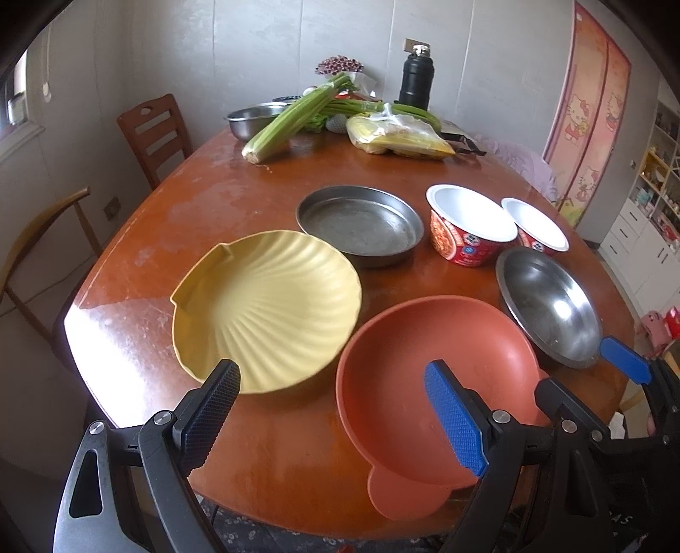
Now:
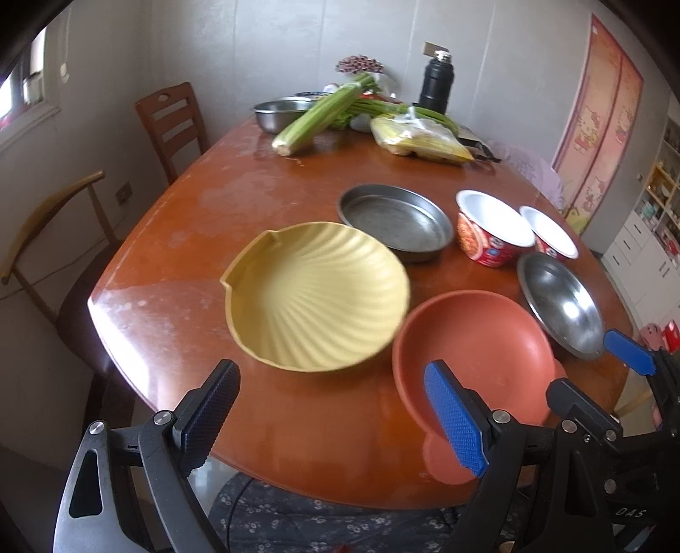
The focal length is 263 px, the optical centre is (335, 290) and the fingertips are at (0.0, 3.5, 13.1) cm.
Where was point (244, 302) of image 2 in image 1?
[192, 320]
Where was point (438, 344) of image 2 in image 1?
[401, 358]
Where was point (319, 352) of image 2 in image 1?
[263, 372]
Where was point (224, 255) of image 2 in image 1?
[183, 271]
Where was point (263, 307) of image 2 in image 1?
[212, 324]
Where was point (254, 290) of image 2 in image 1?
[204, 306]
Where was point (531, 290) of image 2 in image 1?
[511, 290]
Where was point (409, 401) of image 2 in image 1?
[349, 428]
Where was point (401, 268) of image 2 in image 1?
[355, 276]
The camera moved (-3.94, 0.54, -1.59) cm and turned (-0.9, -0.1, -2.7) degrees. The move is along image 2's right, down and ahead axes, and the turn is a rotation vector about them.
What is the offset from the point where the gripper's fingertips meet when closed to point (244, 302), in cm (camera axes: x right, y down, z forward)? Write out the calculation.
In image 1: (192, 320)
Lens distortion: too large to triangulate
Estimated depth ≈ 19.8 cm
Right of the camera ≈ -7.2 cm
Down from the camera ≈ 0.9 cm
Offset = (right, down, depth) − fingertips = (-7.2, 0.9, 19.8) − (0.0, 3.5, 13.1) = (-7.2, -2.6, 6.7) cm
Between the fingers? no
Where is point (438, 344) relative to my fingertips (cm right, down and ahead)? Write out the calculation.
In image 1: (401, 358)
Lens distortion: too large to triangulate
Estimated depth ≈ 19.5 cm
Right of the camera ≈ 8.3 cm
Down from the camera ≈ 4.3 cm
Offset = (right, down, depth) − fingertips = (8.3, 4.3, 19.5) − (0.0, 3.5, 13.1) = (8.3, 0.8, 6.4) cm
Between the fingers? no
